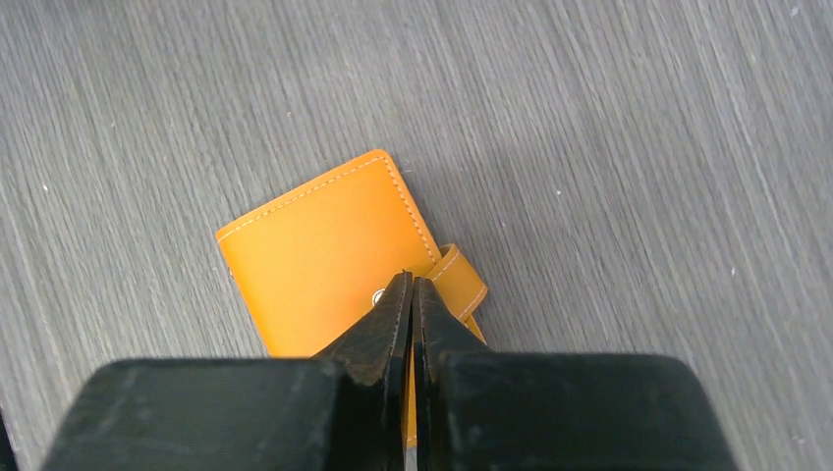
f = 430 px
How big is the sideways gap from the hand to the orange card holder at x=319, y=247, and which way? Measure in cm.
3.3 cm left.

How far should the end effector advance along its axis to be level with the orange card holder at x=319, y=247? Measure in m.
0.014 m.

